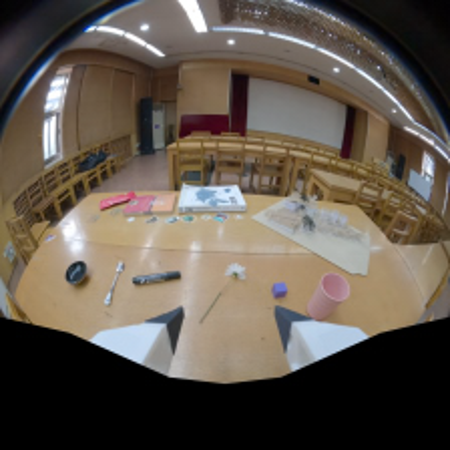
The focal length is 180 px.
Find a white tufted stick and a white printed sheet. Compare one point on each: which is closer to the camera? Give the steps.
White tufted stick: at (234, 274), depth ≈ 46.2 cm
White printed sheet: at (213, 197), depth ≈ 77.5 cm
Compare the depths: 46.2 < 77.5
Answer: white tufted stick
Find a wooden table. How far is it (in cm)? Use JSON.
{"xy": [201, 242], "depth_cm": 57.0}
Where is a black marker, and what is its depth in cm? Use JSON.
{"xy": [157, 278], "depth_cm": 41.9}
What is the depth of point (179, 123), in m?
5.054
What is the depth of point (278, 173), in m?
2.569
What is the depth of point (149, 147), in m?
5.330
